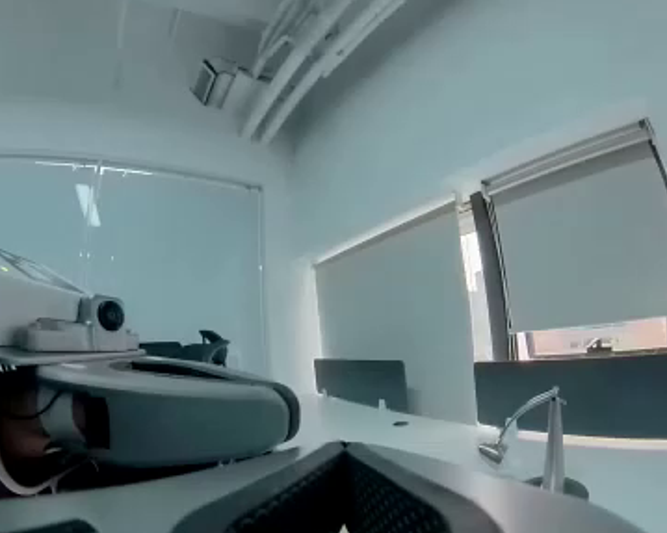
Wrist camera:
The lamp at (552, 455) closer than 6 inches to the lens?
[A] Yes
[B] No
Answer:
[B] No
How far is the point at (311, 114) from me, looking through this camera?
[A] 132.7 inches
[B] 209.7 inches
[C] 84.0 inches
Answer:
[C] 84.0 inches
Which is nearer to us in this shot, the point at (430, 405) or the point at (244, 333)?
[A] the point at (244, 333)
[B] the point at (430, 405)
Answer:
[B] the point at (430, 405)
What depth does the camera see the point at (463, 244) at?
[A] 79.8 inches
[B] 47.1 inches
[C] 135.2 inches
Answer:
[B] 47.1 inches
Depth of the point at (496, 264) from the viewer?
[A] 42.9 inches
[B] 66.6 inches
Answer:
[A] 42.9 inches
